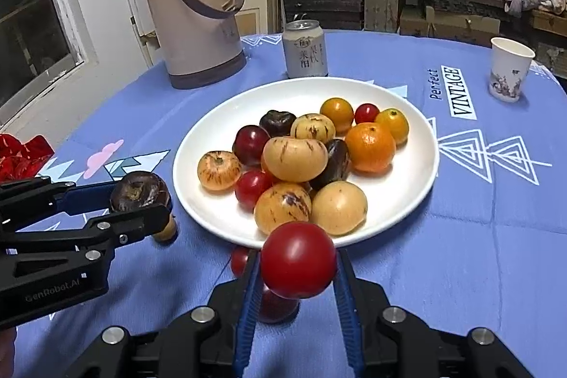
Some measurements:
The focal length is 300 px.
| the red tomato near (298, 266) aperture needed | 2.8 cm |
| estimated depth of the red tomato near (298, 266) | 10.2 cm |
